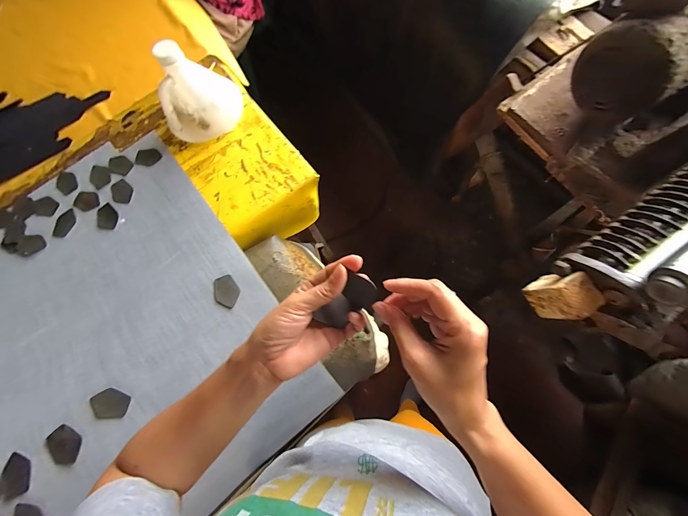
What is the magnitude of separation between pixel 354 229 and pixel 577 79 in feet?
3.194

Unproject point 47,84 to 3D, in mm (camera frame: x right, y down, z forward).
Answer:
(-677, -397, 669)

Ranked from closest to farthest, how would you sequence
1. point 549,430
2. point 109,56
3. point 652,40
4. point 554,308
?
point 554,308
point 652,40
point 109,56
point 549,430

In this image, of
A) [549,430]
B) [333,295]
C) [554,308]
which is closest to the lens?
[333,295]

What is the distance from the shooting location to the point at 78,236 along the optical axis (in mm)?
563

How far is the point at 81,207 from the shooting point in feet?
1.882

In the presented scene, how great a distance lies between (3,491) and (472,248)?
1.476m

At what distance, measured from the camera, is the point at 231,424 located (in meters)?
0.294

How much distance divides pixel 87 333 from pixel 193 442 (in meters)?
0.340

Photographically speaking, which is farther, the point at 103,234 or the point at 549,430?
the point at 549,430

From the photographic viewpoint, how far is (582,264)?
32.8 centimetres

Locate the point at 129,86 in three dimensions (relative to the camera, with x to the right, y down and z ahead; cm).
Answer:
(-47.5, -38.0, 64.9)

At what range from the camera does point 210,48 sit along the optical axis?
698 millimetres

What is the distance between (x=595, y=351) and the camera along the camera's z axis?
123.9cm

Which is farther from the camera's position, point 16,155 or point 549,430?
point 549,430

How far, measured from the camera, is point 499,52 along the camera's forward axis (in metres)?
0.754

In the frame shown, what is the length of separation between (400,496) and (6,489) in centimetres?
55.1

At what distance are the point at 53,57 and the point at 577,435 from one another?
199.6cm

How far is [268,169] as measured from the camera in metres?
0.563

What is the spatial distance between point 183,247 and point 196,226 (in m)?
0.045

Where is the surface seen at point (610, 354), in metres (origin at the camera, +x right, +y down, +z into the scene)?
(1.080, 0.391, 1.189)

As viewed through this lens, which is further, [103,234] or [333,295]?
[103,234]

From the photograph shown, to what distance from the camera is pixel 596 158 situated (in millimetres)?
565
